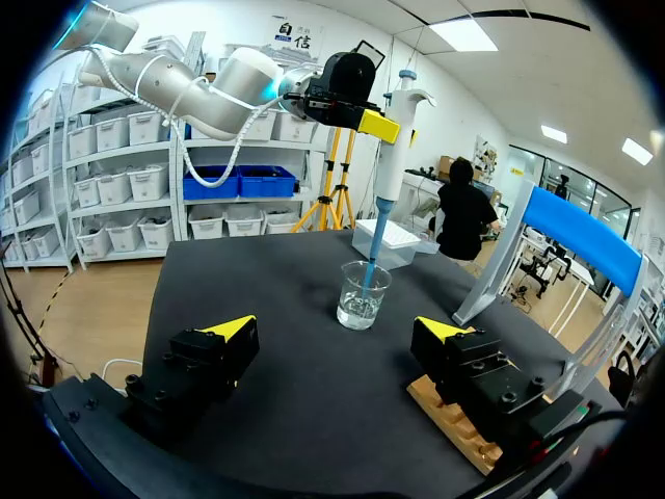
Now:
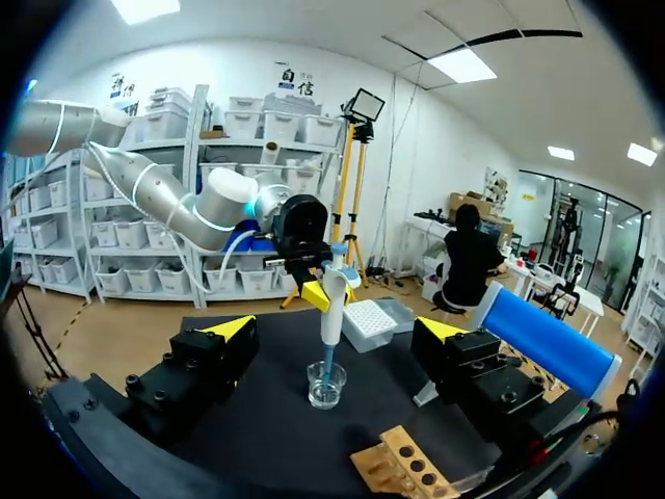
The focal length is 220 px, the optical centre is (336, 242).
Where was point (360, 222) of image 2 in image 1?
[351, 174]
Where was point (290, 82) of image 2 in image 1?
[287, 35]
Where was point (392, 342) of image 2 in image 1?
[413, 264]
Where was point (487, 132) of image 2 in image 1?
[481, 103]
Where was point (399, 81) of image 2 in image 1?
[397, 43]
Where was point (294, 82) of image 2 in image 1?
[291, 35]
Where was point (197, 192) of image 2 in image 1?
[186, 138]
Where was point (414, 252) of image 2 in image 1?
[402, 209]
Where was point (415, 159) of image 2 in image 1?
hidden
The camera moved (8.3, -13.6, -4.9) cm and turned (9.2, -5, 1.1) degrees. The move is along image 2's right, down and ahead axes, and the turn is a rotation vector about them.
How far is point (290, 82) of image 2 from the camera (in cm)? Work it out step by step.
In image 1: (287, 35)
Lens distortion: too large to triangulate
Depth ≈ 173.2 cm
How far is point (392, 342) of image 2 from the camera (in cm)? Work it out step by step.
In image 1: (413, 264)
Lens distortion: too large to triangulate
Depth ≈ 52.2 cm
